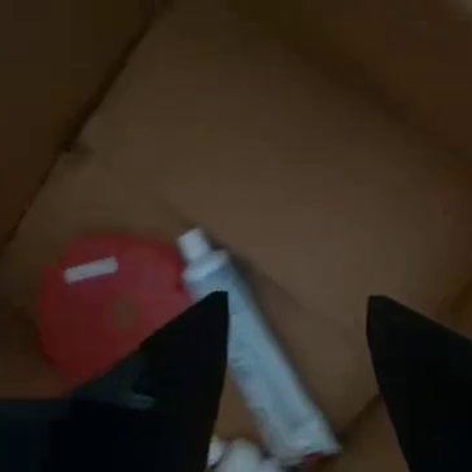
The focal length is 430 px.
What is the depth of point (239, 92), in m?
0.30
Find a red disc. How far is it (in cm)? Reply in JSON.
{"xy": [104, 310], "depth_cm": 30.3}
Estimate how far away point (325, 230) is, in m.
0.30
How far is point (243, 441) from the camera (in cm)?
33.3
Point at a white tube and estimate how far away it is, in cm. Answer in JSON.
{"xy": [295, 432], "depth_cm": 31.4}
